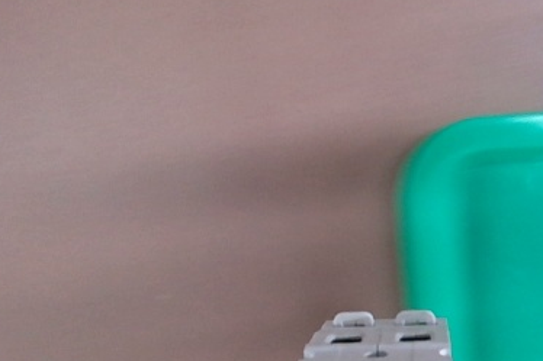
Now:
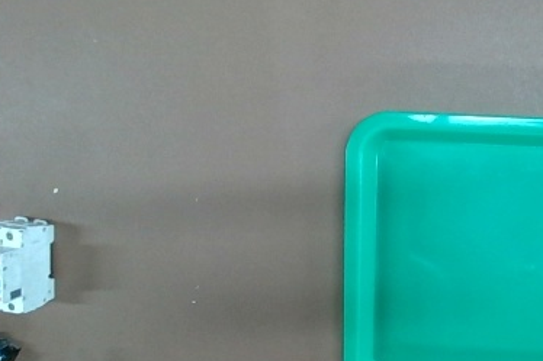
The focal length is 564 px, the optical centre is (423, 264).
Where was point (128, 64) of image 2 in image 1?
[8, 87]
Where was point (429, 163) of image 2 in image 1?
[540, 201]
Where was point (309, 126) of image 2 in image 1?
[322, 159]
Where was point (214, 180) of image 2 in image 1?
[176, 264]
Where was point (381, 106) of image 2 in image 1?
[444, 108]
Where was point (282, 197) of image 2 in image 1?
[290, 283]
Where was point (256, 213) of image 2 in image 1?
[251, 312]
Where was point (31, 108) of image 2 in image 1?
out of view
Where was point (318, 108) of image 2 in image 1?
[333, 124]
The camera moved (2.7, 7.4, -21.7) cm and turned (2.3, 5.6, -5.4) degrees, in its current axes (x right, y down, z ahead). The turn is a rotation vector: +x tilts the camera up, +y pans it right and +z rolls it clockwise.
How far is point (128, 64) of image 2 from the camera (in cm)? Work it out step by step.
Same point in image 1: (8, 87)
Lens distortion: small
Corrected for the turn = (8, 87) rotated by (-2.3, -5.6, 5.4) degrees = (-58, 55)
Shift in x = -58 - 128 = -186 px
Pixels from centre = -58 - 423 = -481 px
Depth = (focal length * move right - pixels from centre * move ahead) / shift = (564 * 2.7 - (-481) * (-21.7)) / (-186) = (1522.8 - 10437.7) / (-186) = -8914.9 / (-186) = 47.9 cm
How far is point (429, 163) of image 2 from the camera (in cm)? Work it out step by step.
Same point in image 1: (540, 201)
Lens distortion: small
Corrected for the turn = (540, 201) rotated by (-2.3, -5.6, 5.4) degrees = (487, 233)
Shift in y = 233 - 163 = 70 px
Pixels from centre = 233 - 264 = -31 px
Depth = (focal length * move down - pixels from centre * move ahead) / shift = (564 * 7.4 - (-31) * (-21.7)) / 70 = (4173.6 - 672.7) / 70 = 3500.9 / 70 = 50.0 cm
